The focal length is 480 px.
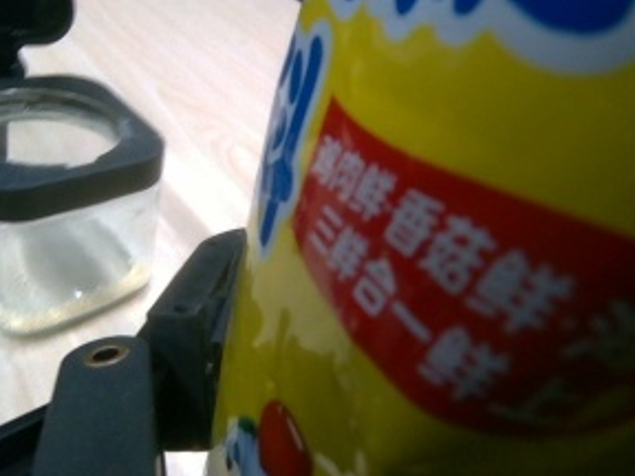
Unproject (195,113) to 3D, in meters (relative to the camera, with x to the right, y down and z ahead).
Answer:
(-0.096, -0.099, 0.381)

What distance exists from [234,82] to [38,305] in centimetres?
29.2

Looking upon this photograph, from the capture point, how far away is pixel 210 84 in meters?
0.426

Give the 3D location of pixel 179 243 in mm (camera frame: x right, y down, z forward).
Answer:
(-77, 3, 273)

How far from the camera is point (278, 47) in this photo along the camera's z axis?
0.535m

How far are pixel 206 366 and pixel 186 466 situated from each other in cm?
12.0

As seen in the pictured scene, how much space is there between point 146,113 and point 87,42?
0.119 m

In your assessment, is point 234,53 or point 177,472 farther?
point 234,53

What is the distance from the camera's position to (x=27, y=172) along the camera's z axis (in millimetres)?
158

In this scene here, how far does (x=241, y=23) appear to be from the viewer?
0.559 meters

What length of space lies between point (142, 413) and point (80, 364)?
0.017m

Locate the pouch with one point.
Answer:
(552, 206)

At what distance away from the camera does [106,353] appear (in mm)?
83

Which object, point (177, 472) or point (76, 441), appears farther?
point (177, 472)

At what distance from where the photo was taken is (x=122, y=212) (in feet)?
0.638

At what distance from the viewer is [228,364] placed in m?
0.083

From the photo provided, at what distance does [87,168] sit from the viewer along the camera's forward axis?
170 mm

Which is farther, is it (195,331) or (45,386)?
(45,386)
